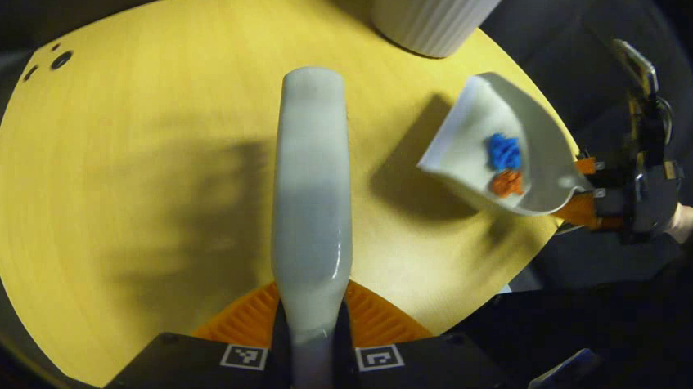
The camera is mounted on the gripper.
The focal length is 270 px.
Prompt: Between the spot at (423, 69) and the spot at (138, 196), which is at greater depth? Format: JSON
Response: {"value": "spot at (423, 69)"}

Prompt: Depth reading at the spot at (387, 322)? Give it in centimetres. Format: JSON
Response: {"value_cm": 9.9}

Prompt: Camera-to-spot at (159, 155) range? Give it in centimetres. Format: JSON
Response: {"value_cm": 20.5}

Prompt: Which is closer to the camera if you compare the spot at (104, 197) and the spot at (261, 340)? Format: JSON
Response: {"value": "spot at (261, 340)"}

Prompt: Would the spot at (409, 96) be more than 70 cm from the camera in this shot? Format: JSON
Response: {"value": false}

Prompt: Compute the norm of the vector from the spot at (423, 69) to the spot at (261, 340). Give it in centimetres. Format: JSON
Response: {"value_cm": 40.5}

